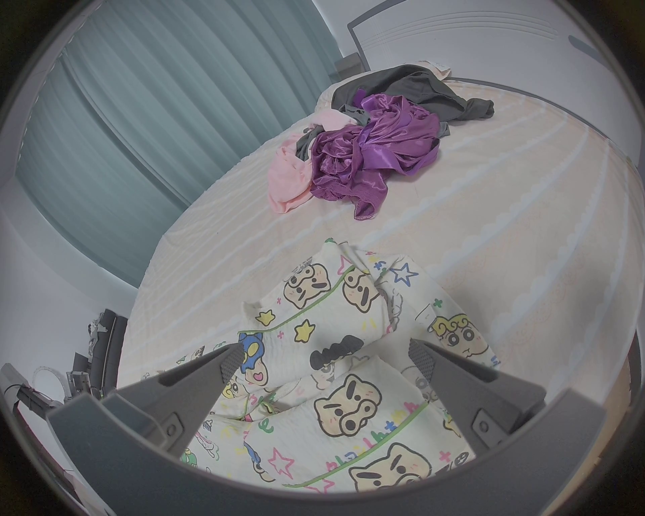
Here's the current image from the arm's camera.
d_depth(the spot at <353, 154>, the spot at <459, 189>):
4.7 cm
sensor-to-spot at <319, 378> distance:
14.6 cm
Euclidean distance the spot at <353, 154> to the spot at <200, 250>:
47.7 cm
the spot at <389, 154> depth value:
20.9 cm
the spot at <404, 327> distance from lens:
13.9 cm
the spot at <200, 250> depth value:
44.9 cm
camera range to the spot at <467, 243>:
14.7 cm
straight-line distance the spot at <389, 154> to the spot at <467, 243>:
15.2 cm
